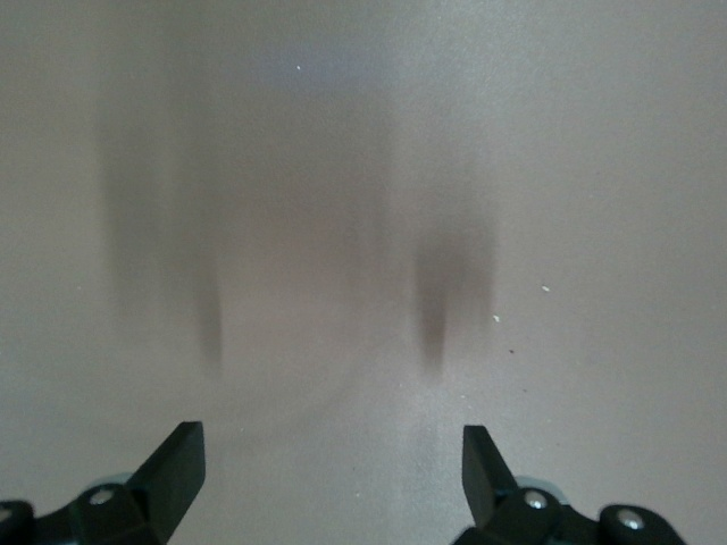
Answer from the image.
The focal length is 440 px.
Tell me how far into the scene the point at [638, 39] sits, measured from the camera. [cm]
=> It's 16.5cm away.
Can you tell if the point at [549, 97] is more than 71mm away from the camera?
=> yes
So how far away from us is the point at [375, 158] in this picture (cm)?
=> 17.4cm or so.
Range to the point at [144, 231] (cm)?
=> Roughly 18.1cm.
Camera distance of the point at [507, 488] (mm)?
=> Estimated at 113mm.
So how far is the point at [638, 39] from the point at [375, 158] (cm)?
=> Estimated: 10.9cm.
